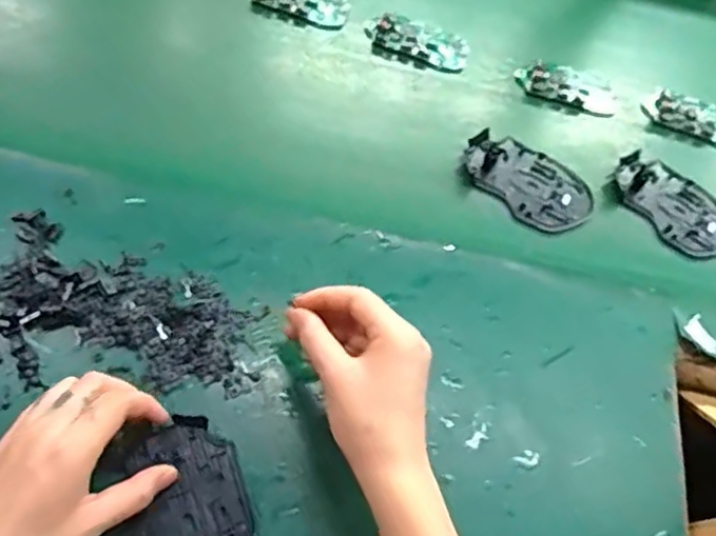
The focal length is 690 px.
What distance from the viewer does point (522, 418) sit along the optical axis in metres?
0.503

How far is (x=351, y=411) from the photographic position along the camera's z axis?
1.312ft

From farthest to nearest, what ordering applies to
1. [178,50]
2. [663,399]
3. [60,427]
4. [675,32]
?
[675,32] > [178,50] > [663,399] > [60,427]

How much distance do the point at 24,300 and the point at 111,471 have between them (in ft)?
0.443

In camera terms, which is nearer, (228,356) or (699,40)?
(228,356)

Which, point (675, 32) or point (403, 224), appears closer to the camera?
point (403, 224)

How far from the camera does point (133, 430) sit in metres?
0.430

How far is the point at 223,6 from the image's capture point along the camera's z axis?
64.3cm

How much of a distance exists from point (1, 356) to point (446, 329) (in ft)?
1.015

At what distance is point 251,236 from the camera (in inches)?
20.67

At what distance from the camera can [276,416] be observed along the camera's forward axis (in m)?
0.467

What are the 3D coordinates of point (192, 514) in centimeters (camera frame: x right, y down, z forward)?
(-10.2, 15.2, 42.2)

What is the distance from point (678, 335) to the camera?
549mm

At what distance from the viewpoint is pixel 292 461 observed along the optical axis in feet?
1.506

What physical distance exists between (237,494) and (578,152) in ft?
1.388

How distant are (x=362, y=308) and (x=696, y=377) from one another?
31.1 cm

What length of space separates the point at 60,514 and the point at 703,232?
0.548 meters

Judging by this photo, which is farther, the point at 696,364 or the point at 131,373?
the point at 696,364

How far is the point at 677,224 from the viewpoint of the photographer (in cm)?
61.2

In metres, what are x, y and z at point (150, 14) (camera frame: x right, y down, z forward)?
(-0.191, -0.234, 0.629)

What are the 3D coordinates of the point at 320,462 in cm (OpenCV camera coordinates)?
(-2.6, 13.1, 46.4)

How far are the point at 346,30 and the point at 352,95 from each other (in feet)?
0.260

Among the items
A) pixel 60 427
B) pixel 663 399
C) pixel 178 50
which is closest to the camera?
pixel 60 427
